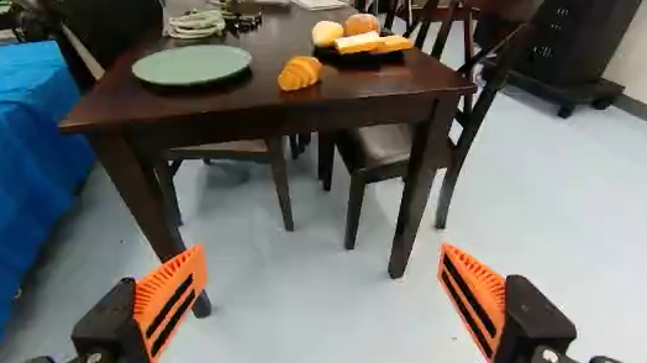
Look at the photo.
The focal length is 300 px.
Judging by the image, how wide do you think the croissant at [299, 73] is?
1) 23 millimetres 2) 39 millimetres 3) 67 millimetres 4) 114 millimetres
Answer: 3
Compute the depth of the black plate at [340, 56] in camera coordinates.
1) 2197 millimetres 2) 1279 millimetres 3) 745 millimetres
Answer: 3
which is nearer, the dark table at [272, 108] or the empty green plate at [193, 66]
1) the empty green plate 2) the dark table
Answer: 2
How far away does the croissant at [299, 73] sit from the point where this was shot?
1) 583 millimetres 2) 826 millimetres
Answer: 1
